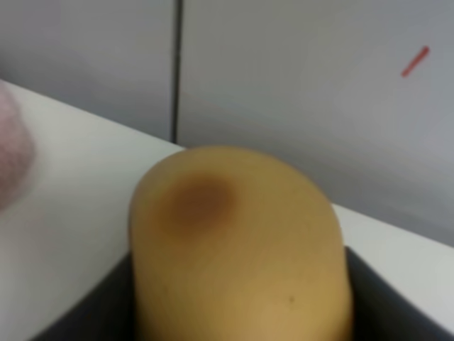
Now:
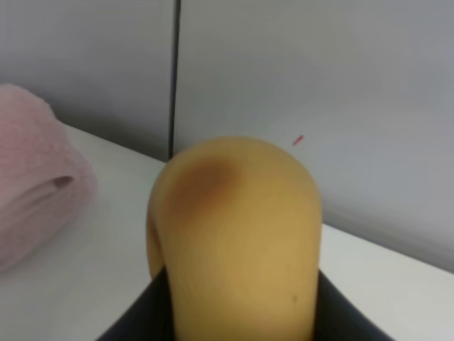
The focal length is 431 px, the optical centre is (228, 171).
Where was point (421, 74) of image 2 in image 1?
out of view
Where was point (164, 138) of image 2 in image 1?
[171, 106]
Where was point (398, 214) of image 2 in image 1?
out of view
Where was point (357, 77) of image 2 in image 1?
out of view
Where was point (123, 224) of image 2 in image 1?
[97, 223]
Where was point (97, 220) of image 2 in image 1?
[51, 215]
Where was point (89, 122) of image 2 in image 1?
[58, 90]
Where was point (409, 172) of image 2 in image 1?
out of view
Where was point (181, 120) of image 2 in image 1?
[200, 62]
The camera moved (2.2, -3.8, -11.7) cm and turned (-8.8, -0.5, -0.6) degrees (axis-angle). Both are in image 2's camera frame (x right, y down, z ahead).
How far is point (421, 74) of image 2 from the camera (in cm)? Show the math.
Same point in image 1: out of view, so can't triangulate
Depth by eye: about 18.8 cm
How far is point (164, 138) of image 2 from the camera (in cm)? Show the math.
Same point in image 1: (171, 106)
Lens distortion: small
Corrected for the turn = (171, 106) rotated by (8.8, 0.5, 0.6) degrees = (174, 36)
Disparity in y = 36 - 138 = -102 px
Pixels from centre = 36 - 171 = -135 px
Depth = (focal length * move down - pixels from centre * move ahead) / disparity = (431 * (-3.8) - (-135) * (-11.7)) / (-102) = (-1637.8 - 1579.5) / (-102) = -3217.3 / (-102) = 31.5 cm
